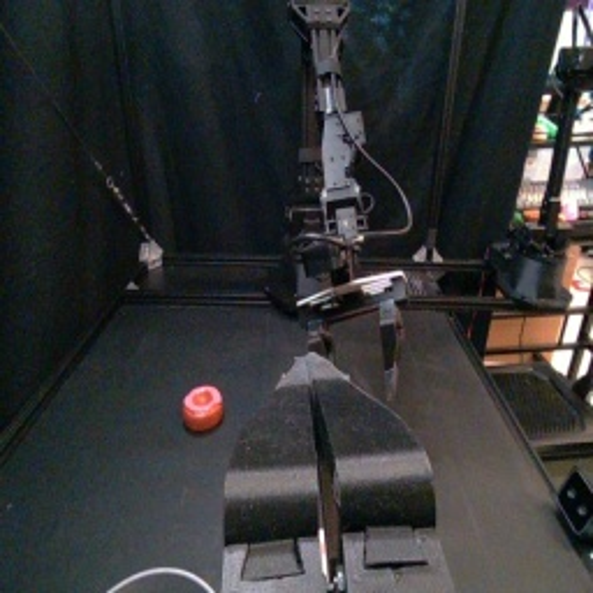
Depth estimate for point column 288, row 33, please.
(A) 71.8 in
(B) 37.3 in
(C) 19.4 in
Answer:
B
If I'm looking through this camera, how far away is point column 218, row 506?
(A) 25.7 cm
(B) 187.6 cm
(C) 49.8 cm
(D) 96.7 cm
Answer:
C
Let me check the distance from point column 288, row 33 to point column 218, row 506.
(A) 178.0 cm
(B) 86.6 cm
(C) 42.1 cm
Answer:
B
